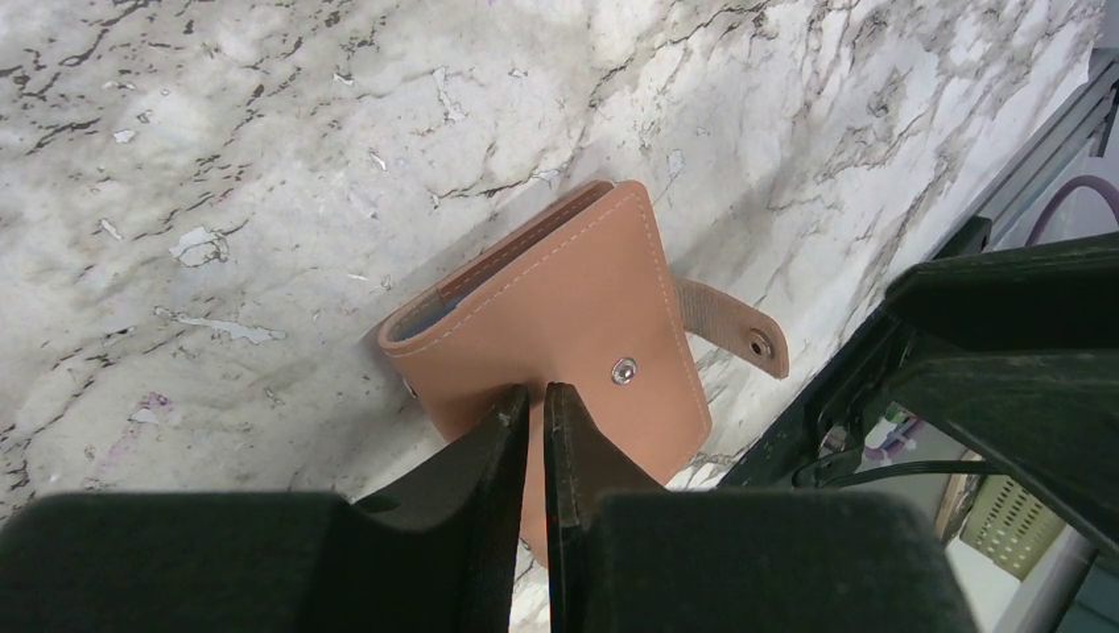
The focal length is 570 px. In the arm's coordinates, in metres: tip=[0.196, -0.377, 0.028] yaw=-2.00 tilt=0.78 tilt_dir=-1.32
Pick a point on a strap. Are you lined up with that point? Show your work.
Strap: at (725, 322)
Spot straight below the gripper: (499, 368)
Gap right in the picture ≈ 0.058 m
Gap up in the picture ≈ 0.011 m
Picture right, in the arm's axes = (cos(yaw), sin(yaw)) = (cos(-2.00), sin(-2.00)) = (-0.416, -0.909)
Picture up, in the arm's axes = (-sin(yaw), cos(yaw)) = (0.909, -0.416)
Move = gap right × picture right + gap up × picture up = 0.058 × (-0.416, -0.909) + 0.011 × (0.909, -0.416) = (-0.014, -0.057) m
New position = tip + move = (0.196, -0.377) + (-0.014, -0.057) = (0.182, -0.434) m
Distance to move = √((-0.014)² + (-0.057)²) = 0.059 m
Lined up (within 0.02 m)? 0.059 ≥ 0.02, so no
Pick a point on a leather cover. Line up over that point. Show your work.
Leather cover: at (557, 306)
Spot straight below the gripper: (499, 368)
Gap right in the picture ≈ 0.007 m
Gap up in the picture ≈ 0.024 m
Picture right, in the arm's axes = (cos(yaw), sin(yaw)) = (cos(-2.00), sin(-2.00)) = (-0.416, -0.909)
Picture up, in the arm's axes = (-sin(yaw), cos(yaw)) = (0.909, -0.416)
Move = gap right × picture right + gap up × picture up = 0.007 × (-0.416, -0.909) + 0.024 × (0.909, -0.416) = (0.019, -0.016) m
New position = tip + move = (0.196, -0.377) + (0.019, -0.016) = (0.215, -0.393) m
Distance to move = √(0.019² + (-0.016)²) = 0.025 m
Lined up before the move (within 0.02 m)? 0.025 ≥ 0.02, so no
